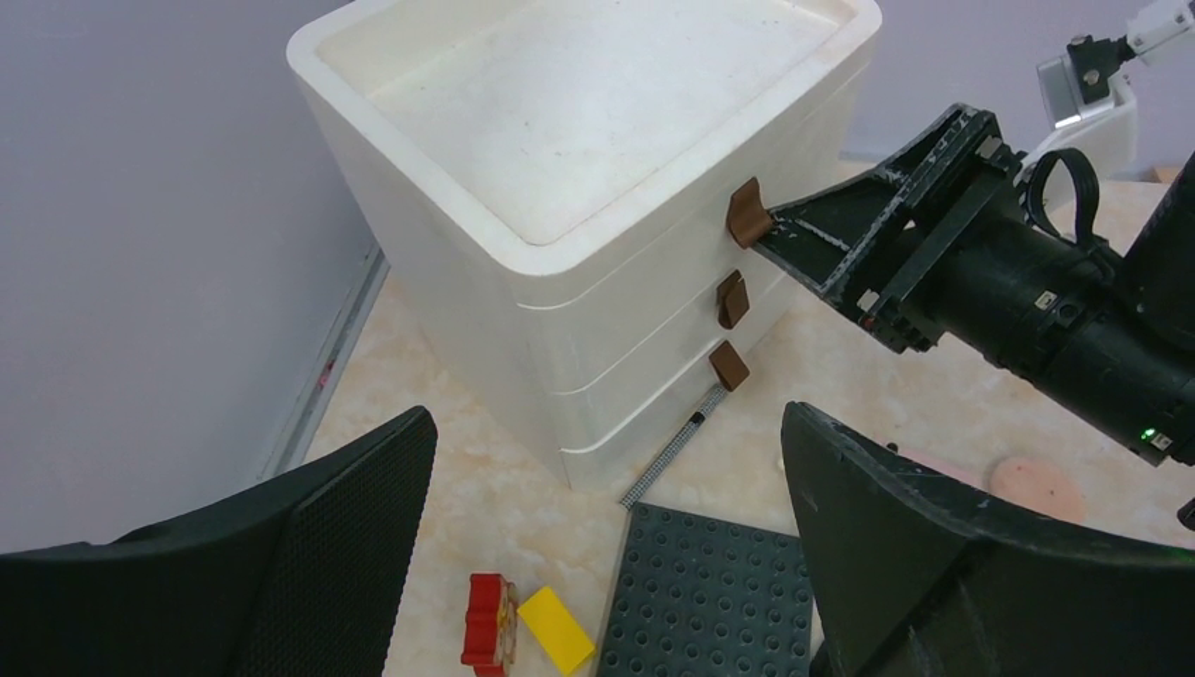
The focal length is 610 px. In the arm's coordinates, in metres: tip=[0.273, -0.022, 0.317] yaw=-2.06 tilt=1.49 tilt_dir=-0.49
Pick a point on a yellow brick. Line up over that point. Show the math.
Yellow brick: pixel (550, 621)
Spot straight below the gripper: (623, 637)
Gap right in the picture ≈ -0.046 m
Gap up in the picture ≈ 0.007 m
Picture right, in the arm's axes = (cos(yaw), sin(yaw)) = (cos(-2.06), sin(-2.06)) = (-0.470, -0.883)
Picture up, in the arm's axes = (-sin(yaw), cos(yaw)) = (0.883, -0.470)
Move = gap right * picture right + gap up * picture up = -0.046 * (-0.470, -0.883) + 0.007 * (0.883, -0.470) = (0.028, 0.037) m
Goal = tip + move = (0.273, -0.022) + (0.028, 0.037) = (0.301, 0.015) m
Length of the move = sqrt(0.028^2 + 0.037^2) = 0.046 m
Lined up before moving (within 0.02 m)? 0.046 >= 0.02, so no
